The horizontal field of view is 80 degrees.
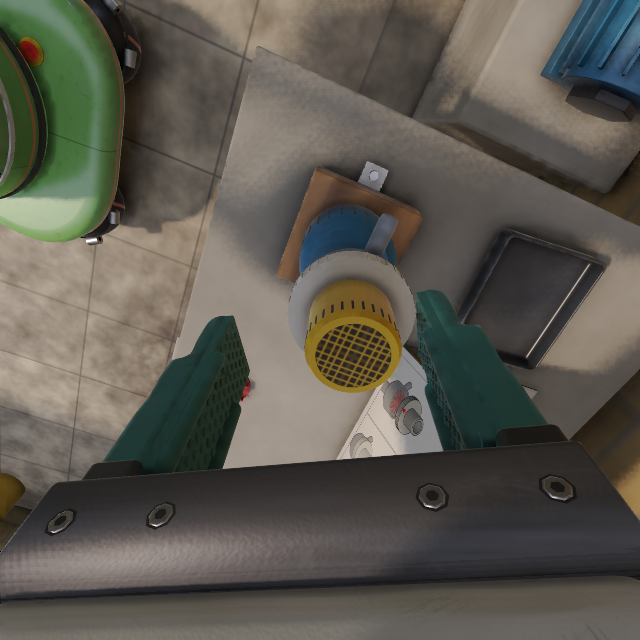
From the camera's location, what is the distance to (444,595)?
0.149 ft

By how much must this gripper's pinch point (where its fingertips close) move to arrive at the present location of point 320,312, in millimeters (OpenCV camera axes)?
(-3, -10, 50)

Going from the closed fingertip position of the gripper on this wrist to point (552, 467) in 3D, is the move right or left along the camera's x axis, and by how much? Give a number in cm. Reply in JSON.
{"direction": "right", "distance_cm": 3.3}

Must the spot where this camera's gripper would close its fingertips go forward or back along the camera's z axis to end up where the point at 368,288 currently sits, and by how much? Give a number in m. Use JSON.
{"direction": "forward", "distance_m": 0.065}

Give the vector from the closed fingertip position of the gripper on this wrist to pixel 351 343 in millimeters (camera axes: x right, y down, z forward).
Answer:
(13, 7, 42)

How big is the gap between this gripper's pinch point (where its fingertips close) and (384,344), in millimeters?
52

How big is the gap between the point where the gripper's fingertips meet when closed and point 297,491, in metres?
0.095

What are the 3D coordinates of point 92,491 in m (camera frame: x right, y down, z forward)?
(-0.041, 0.031, 0.068)

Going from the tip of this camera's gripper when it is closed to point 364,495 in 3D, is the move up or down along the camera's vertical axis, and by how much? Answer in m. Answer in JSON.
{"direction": "down", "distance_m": 0.022}

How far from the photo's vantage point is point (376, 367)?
202 mm

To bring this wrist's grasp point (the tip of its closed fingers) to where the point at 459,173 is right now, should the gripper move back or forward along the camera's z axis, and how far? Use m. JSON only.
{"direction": "forward", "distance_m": 0.215}

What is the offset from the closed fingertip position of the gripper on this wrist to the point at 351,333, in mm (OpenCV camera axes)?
(13, 1, 39)

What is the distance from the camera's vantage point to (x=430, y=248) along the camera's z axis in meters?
0.404

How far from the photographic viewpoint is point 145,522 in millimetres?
61

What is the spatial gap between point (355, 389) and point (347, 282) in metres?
0.062

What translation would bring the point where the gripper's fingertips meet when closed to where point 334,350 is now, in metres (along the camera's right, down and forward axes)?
(0.005, 0.010, 0.044)

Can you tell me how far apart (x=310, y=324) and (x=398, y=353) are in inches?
1.94

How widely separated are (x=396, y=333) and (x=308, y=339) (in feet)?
0.150

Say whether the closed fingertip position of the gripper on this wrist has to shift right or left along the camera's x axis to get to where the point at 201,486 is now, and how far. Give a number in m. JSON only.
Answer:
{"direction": "left", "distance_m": 0.023}

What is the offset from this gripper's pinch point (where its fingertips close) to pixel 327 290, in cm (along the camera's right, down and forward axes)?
(0.1, -2.3, 7.0)
